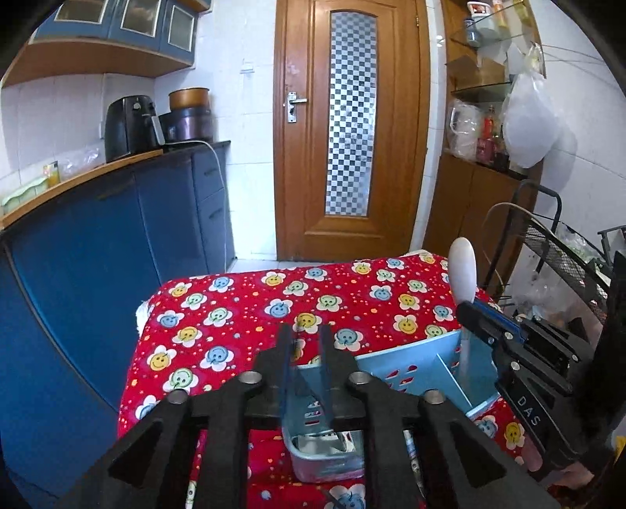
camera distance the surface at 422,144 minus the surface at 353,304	78 cm
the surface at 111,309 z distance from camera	50 cm
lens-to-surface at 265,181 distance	133 cm
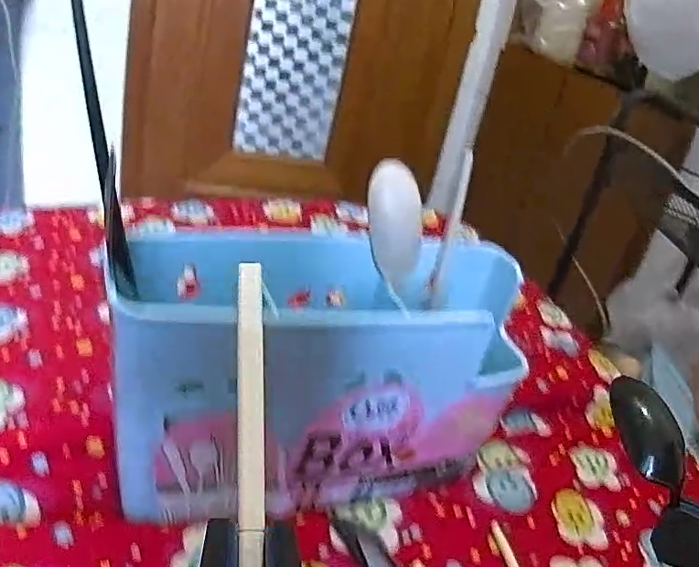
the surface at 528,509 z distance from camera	27 cm
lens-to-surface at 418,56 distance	142 cm
